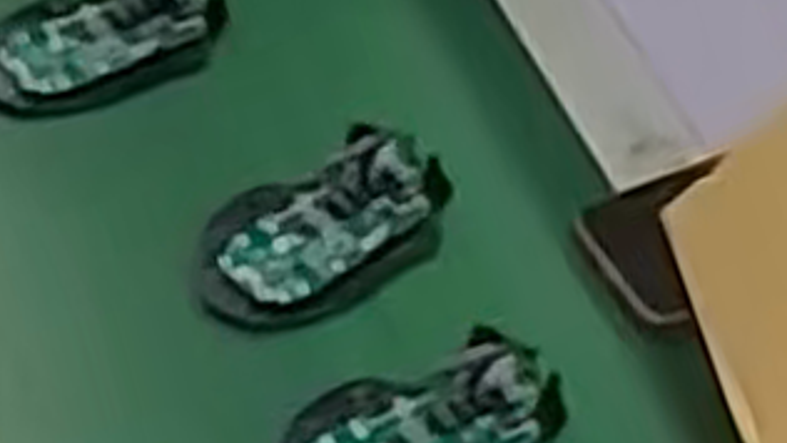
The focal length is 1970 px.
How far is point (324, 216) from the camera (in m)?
0.824
